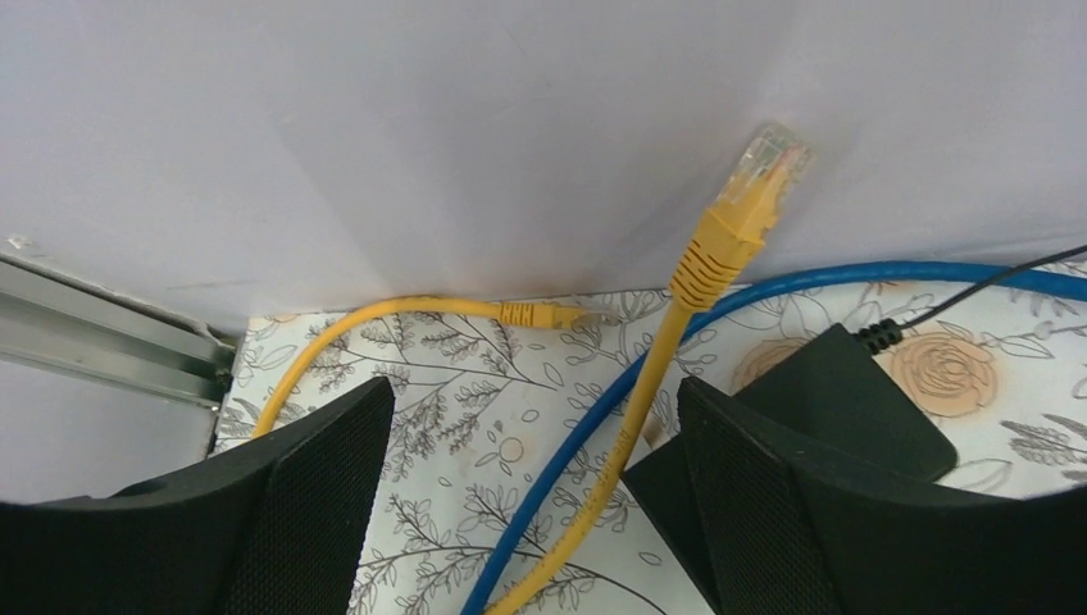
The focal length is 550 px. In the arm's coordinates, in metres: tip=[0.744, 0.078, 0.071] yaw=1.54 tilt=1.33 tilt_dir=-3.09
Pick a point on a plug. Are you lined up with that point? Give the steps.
Plug: pixel (760, 173)
Where the gripper would land, going straight down: (579, 420)
Error right in the image ~ 0.060 m
Error up in the image ~ 0.027 m
Image right, in the arm's axes = (cos(yaw), sin(yaw)) = (cos(1.54), sin(1.54)) = (0.031, 1.000)
Image up, in the arm's axes = (-sin(yaw), cos(yaw)) = (-1.000, 0.031)
Move = error right * image right + error up * image up = 0.060 * (0.031, 1.000) + 0.027 * (-1.000, 0.031) = (-0.025, 0.061) m
Goal = tip + move = (0.744, 0.078) + (-0.025, 0.061) = (0.719, 0.139) m
Length of the move = sqrt((-0.025)**2 + 0.061**2) = 0.066 m
Lined up (within 0.02 m)? 0.066 >= 0.02, so no
